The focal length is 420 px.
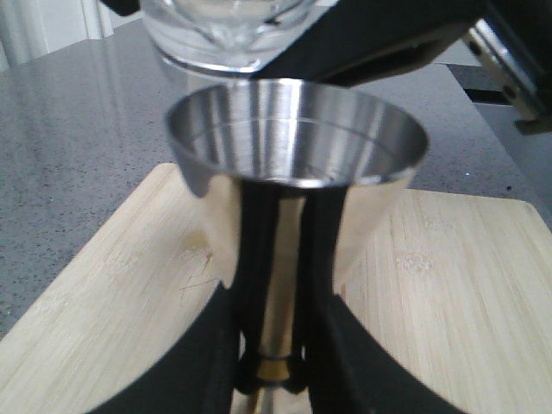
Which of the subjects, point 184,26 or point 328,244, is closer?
point 328,244

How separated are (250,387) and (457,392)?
0.373 ft

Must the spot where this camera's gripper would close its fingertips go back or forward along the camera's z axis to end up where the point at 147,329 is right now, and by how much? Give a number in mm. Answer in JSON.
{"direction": "forward", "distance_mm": 81}

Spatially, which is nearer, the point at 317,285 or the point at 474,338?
the point at 317,285

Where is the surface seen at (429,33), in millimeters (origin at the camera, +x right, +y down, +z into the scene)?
(36, -36, 100)

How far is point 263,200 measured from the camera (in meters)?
0.061

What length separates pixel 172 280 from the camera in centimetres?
22.4

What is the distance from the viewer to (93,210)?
30.9 cm

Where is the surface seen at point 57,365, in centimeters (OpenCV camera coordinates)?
(-9.1, 7.3, 17.9)

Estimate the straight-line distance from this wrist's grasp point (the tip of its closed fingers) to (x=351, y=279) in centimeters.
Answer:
12.0

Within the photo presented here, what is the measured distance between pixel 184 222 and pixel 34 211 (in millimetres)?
119

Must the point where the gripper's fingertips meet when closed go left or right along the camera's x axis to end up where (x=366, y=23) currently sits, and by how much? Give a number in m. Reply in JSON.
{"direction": "right", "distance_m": 0.021}

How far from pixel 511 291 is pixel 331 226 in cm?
20.1

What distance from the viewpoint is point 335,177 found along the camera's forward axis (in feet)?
0.321

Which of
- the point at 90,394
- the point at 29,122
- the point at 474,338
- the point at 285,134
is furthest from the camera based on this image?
the point at 29,122

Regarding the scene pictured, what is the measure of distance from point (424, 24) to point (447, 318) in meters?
0.157

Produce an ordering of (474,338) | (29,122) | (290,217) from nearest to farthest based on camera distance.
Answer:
(290,217)
(474,338)
(29,122)

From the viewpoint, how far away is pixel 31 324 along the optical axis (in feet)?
0.644

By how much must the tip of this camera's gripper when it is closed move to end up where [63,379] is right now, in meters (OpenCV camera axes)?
(-0.086, 0.044, 0.057)

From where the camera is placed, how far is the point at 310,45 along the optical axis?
10.2 centimetres

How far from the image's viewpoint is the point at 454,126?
472 millimetres

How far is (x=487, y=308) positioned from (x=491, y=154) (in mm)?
242

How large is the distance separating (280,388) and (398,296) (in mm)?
124

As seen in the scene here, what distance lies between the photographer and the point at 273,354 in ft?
0.314

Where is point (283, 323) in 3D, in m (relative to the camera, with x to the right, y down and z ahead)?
(0.001, 0.027, 0.087)

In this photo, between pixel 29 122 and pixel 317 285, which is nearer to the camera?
pixel 317 285

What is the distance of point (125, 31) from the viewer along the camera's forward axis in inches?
32.52
